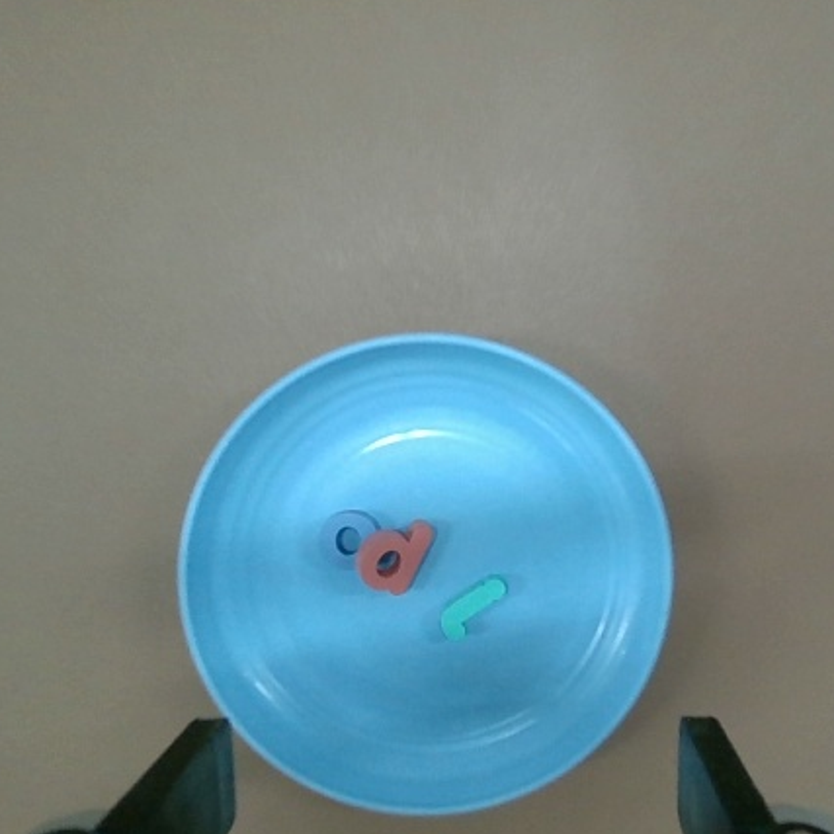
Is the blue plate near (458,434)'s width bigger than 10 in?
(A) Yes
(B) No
B
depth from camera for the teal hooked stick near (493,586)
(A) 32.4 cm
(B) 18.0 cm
A
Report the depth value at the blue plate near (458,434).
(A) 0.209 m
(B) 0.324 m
B
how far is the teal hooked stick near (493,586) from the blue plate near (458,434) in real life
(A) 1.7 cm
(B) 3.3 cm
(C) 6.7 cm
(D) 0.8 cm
C
